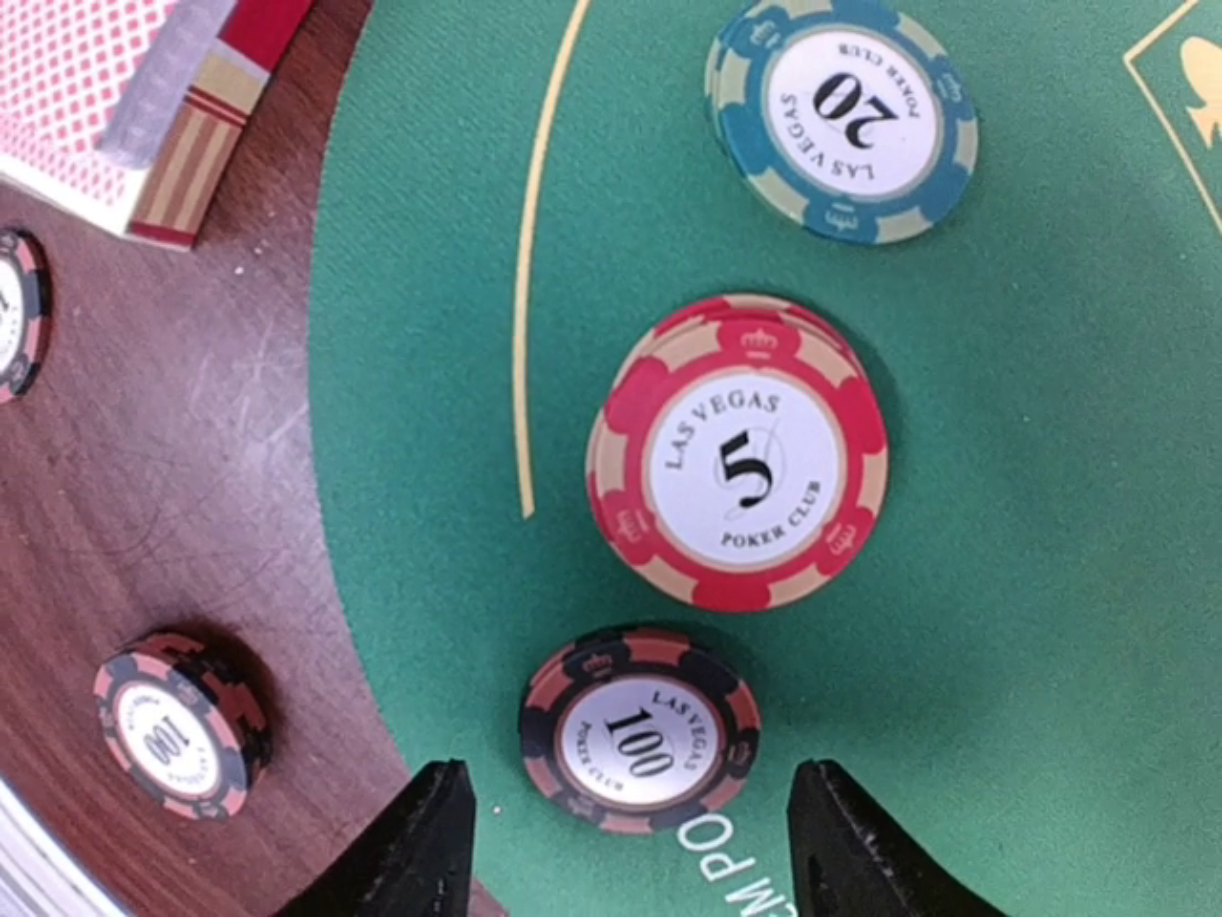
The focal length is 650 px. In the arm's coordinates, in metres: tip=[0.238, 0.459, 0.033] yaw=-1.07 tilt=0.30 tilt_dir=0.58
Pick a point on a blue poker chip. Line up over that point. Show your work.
Blue poker chip: pixel (842, 109)
Where the gripper would land: (631, 774)
Gap right in the picture ≈ 0.032 m
Gap up in the picture ≈ 0.104 m
Picture right, in the arm's axes = (cos(yaw), sin(yaw)) = (cos(-1.07), sin(-1.07)) = (0.480, -0.877)
Picture up, in the arm's axes = (-sin(yaw), cos(yaw)) = (0.877, 0.480)
Move = gap right · picture right + gap up · picture up = 0.032 · (0.480, -0.877) + 0.104 · (0.877, 0.480) = (0.107, 0.022) m
Goal = tip + move = (0.238, 0.459) + (0.107, 0.022) = (0.345, 0.481) m
Length of the move = √(0.107² + 0.022²) = 0.109 m
Lined up to begin with (within 0.02 m)? 0.109 ≥ 0.02, so no
